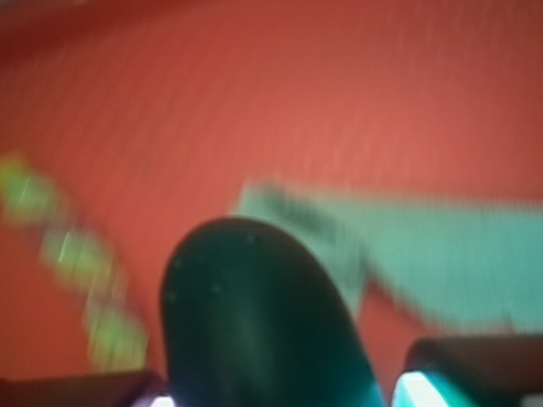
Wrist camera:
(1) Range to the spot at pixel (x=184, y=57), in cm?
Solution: 17.8 cm
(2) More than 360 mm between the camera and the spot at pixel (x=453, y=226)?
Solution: No
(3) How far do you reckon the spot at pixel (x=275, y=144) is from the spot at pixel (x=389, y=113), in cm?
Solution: 4.6 cm
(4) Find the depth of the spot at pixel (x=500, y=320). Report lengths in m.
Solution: 0.161 m
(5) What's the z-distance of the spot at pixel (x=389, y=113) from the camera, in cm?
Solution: 17.2 cm
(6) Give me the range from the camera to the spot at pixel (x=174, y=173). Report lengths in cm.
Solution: 17.4 cm
